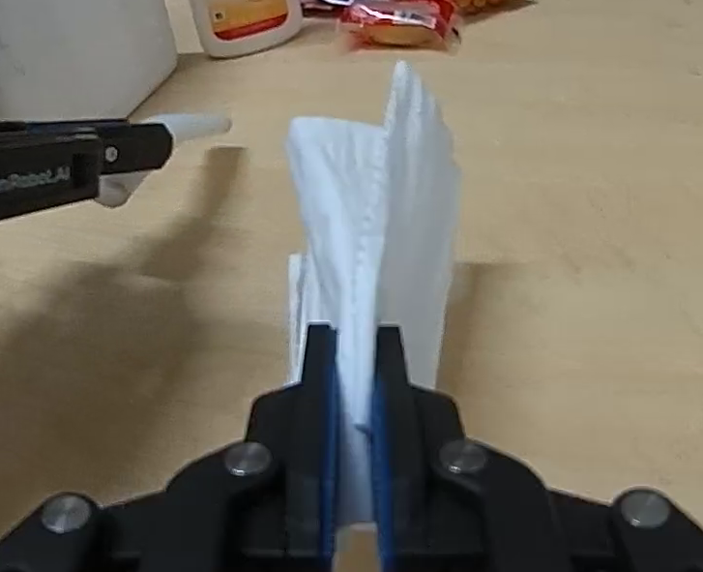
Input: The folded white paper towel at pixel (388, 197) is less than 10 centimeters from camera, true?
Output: nope
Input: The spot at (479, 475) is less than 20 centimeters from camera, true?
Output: yep
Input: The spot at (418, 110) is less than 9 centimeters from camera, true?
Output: nope
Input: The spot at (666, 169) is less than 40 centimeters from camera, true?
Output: yep
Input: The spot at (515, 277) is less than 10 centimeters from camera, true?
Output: nope
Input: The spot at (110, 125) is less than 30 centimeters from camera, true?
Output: yep
